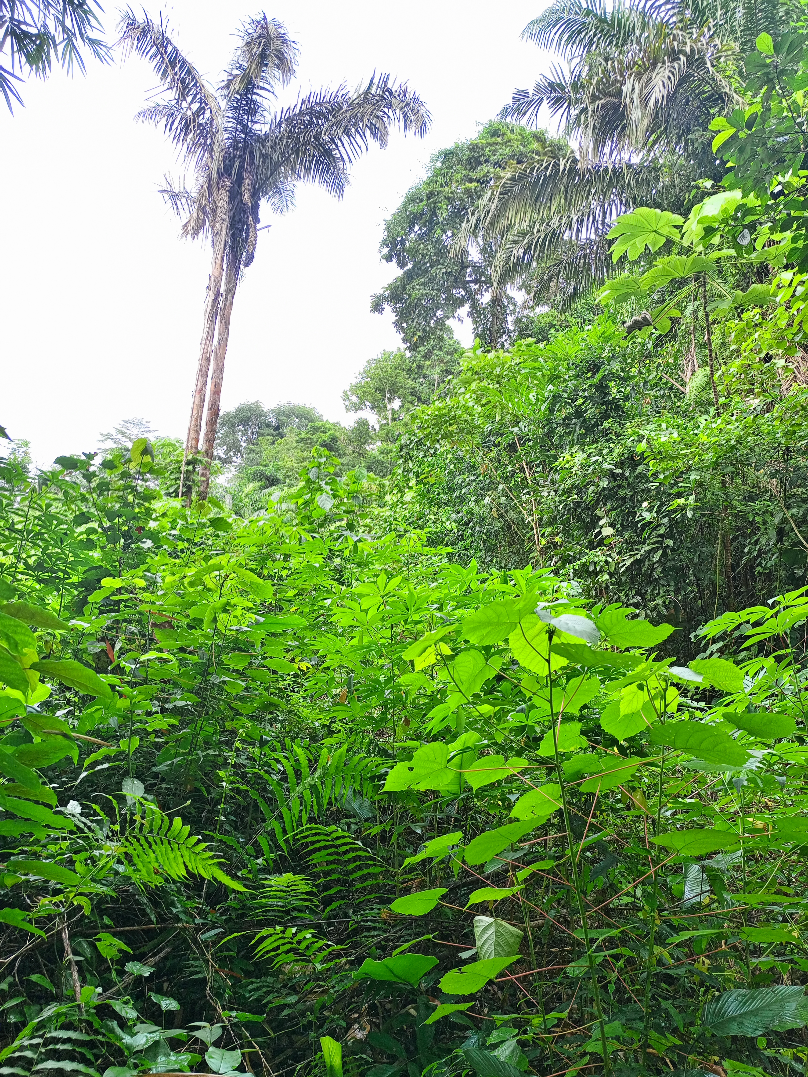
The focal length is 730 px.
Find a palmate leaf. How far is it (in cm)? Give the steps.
Position in the image: (643, 232)
Endpoints: (612, 245), (683, 218)
Size in the image = √((683 − 612)² + (245 − 218)²) = 76 px
True size ≈ 44.0 cm
Depth = focal length × true size ÷ size in the image = 730 × 44.0 ÷ 76 = 422.6 cm
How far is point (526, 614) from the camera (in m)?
3.044
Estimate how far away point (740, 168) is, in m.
4.278
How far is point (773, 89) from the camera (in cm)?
427.0
